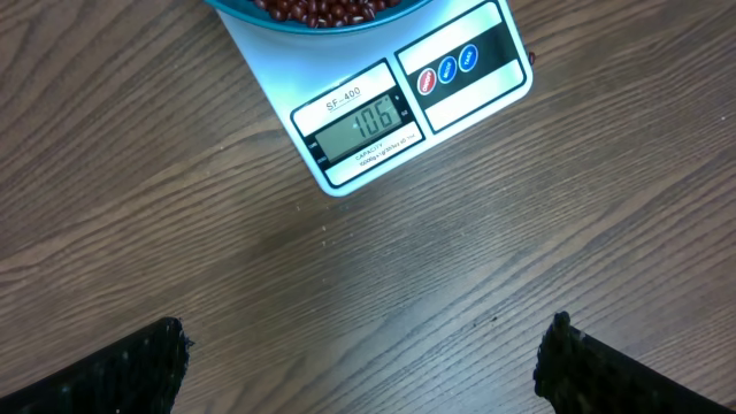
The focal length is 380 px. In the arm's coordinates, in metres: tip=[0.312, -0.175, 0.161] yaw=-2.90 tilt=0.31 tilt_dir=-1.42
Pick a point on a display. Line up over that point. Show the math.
Display: at (365, 120)
Spot straight below the gripper: (362, 220)
Error right in the image ≈ 0.001 m
Error up in the image ≈ 0.068 m
Image right, in the arm's axes = (cos(yaw), sin(yaw)) = (cos(-2.90), sin(-2.90)) = (-0.971, -0.239)
Image up, in the arm's axes = (-sin(yaw), cos(yaw)) = (0.239, -0.971)
Move = error right × image right + error up × image up = 0.001 × (-0.971, -0.239) + 0.068 × (0.239, -0.971) = (0.015, -0.066) m
New position = tip + move = (0.312, -0.175) + (0.015, -0.066) = (0.327, -0.241) m
Length of the move = √(0.015² + (-0.066)²) = 0.068 m
Lined up already (within 0.02 m)? 0.068 ≥ 0.02, so no
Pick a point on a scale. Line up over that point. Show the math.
Scale: at (460, 97)
Spot straight below the gripper: (362, 220)
Error right in the image ≈ 0.062 m
Error up in the image ≈ 0.083 m
Image right, in the arm's axes = (cos(yaw), sin(yaw)) = (cos(-2.90), sin(-2.90)) = (-0.971, -0.239)
Image up, in the arm's axes = (-sin(yaw), cos(yaw)) = (0.239, -0.971)
Move = error right × image right + error up × image up = 0.062 × (-0.971, -0.239) + 0.083 × (0.239, -0.971) = (-0.040, -0.095) m
New position = tip + move = (0.312, -0.175) + (-0.040, -0.095) = (0.272, -0.270) m
Length of the move = √((-0.040)² + (-0.095)²) = 0.103 m
Lined up already (within 0.02 m)? 0.103 ≥ 0.02, so no
